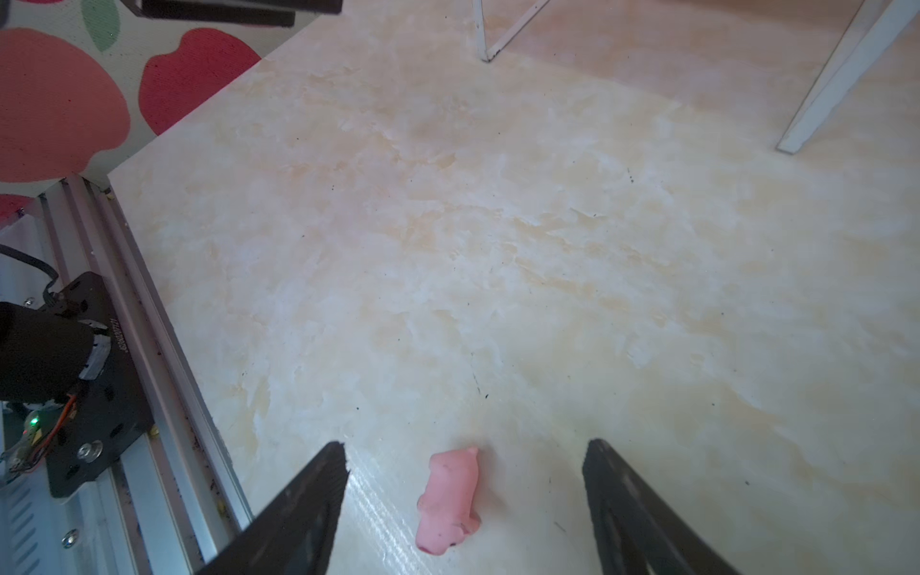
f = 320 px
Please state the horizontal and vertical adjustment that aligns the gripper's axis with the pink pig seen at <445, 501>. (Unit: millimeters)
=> 8 to the left; 88 down
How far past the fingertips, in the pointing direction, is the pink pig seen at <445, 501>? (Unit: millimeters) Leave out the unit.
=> 38
